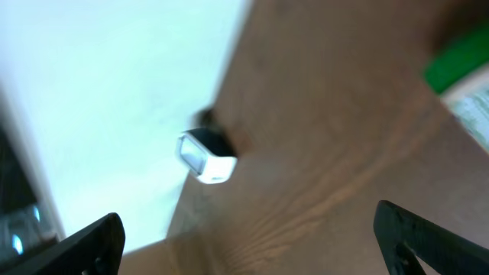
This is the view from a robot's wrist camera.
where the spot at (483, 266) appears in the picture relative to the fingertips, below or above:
below
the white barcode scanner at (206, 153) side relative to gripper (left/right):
left
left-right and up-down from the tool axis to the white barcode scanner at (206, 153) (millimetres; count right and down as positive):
(-76, 173)
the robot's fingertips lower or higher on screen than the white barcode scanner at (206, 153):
lower
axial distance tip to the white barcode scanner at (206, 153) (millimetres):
376
